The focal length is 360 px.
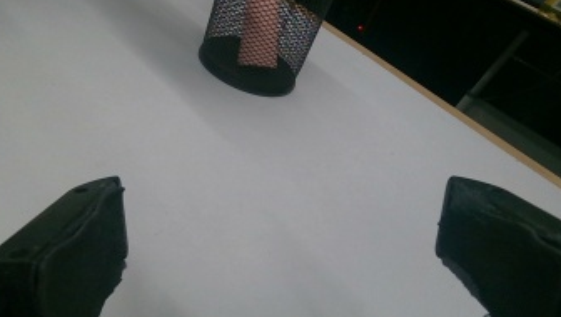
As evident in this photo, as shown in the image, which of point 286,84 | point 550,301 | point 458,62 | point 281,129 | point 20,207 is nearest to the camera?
point 550,301

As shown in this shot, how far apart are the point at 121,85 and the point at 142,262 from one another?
12.5 cm

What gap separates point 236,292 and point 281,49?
0.177 meters

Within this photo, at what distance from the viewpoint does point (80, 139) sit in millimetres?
172

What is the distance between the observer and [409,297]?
0.591 feet

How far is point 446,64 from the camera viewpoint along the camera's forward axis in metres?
1.609

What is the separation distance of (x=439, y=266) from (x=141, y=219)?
0.529 feet

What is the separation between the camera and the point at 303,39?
0.865 ft

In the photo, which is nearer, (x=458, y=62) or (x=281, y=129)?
(x=281, y=129)

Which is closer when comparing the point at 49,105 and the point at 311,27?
the point at 49,105

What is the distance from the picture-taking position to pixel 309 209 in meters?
0.200

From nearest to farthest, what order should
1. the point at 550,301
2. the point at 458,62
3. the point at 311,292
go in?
the point at 550,301 < the point at 311,292 < the point at 458,62

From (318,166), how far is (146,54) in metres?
0.147

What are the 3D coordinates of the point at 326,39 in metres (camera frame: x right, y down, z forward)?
(0.053, -0.142, 0.442)

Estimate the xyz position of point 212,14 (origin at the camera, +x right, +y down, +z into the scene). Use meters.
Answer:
(-0.050, -0.106, 0.266)

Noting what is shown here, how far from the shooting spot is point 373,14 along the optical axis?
191.0 cm

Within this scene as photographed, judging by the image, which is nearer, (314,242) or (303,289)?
(303,289)

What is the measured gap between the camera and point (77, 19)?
257 millimetres

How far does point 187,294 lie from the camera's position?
13.6cm

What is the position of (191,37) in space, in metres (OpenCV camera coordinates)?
(-0.076, -0.103, 0.306)

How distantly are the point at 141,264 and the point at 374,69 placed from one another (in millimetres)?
362

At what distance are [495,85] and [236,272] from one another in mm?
1653

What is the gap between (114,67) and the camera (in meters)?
0.229
